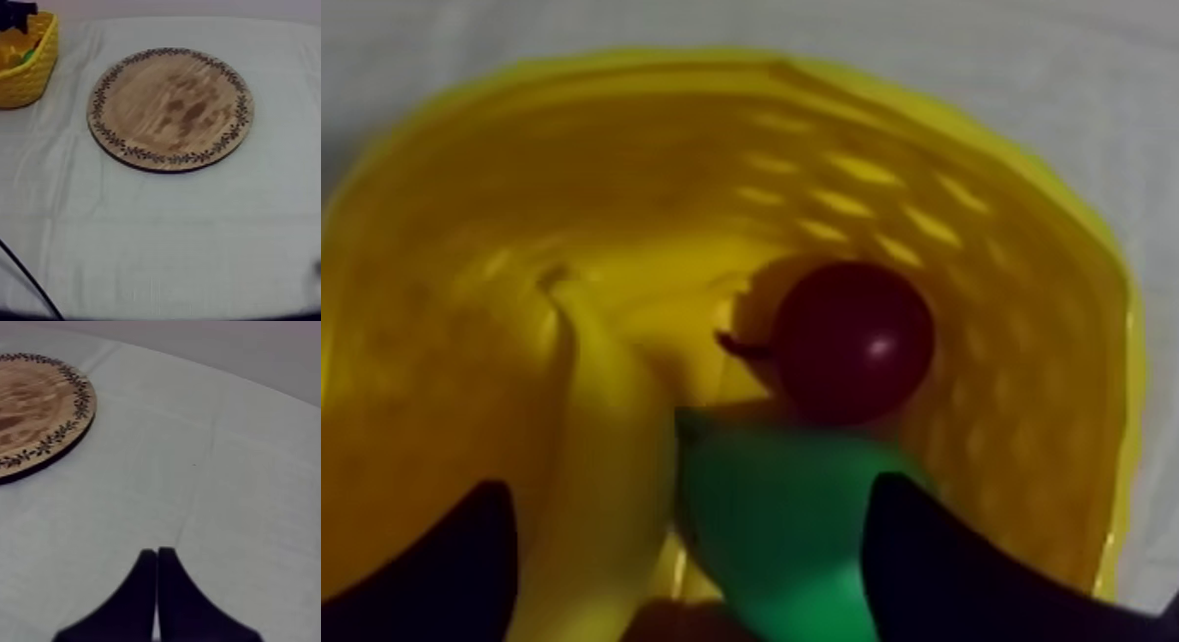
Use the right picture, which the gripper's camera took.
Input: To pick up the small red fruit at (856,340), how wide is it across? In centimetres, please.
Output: I'd say 5.3 cm.
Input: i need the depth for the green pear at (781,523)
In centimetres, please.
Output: Roughly 20.7 cm.
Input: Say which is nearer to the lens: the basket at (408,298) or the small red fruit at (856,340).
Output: The basket is in front.
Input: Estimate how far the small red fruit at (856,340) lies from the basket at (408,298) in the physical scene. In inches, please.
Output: I'd say 5.2 in.
